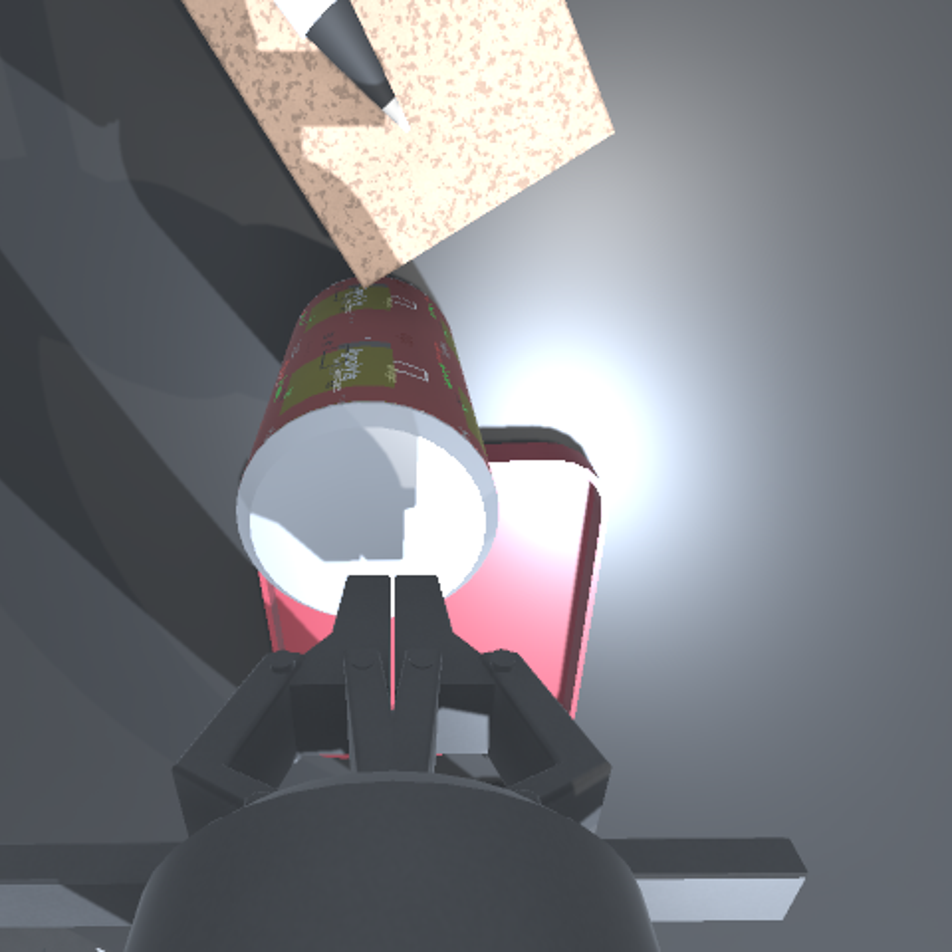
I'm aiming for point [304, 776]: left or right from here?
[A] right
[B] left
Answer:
[B] left
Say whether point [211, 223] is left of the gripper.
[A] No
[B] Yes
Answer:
[B] Yes
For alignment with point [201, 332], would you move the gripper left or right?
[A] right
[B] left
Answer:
[B] left
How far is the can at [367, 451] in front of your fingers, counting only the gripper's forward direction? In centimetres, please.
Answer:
1.6 centimetres
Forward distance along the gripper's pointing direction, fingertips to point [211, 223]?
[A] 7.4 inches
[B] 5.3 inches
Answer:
[B] 5.3 inches
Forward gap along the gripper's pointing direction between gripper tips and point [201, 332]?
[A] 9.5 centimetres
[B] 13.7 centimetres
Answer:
[B] 13.7 centimetres
